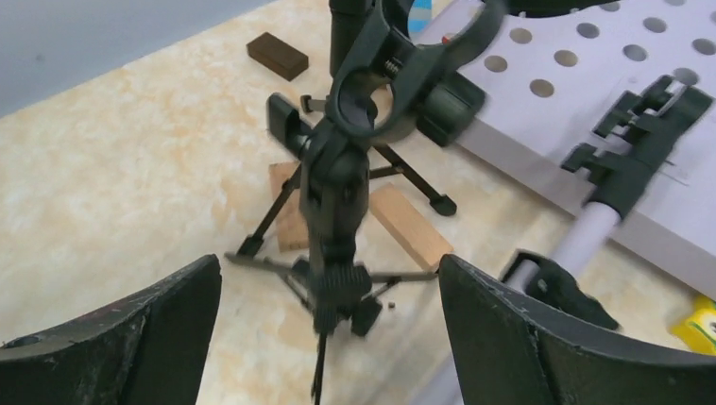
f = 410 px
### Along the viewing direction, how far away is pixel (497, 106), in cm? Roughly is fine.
~33 centimeters

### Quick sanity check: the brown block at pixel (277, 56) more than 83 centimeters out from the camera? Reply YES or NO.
NO

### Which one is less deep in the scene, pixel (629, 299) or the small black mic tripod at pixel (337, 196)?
The small black mic tripod at pixel (337, 196)

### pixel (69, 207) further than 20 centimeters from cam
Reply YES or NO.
YES

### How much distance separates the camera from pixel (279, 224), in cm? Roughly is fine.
~31 centimeters

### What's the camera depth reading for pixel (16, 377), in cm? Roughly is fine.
~5 centimeters

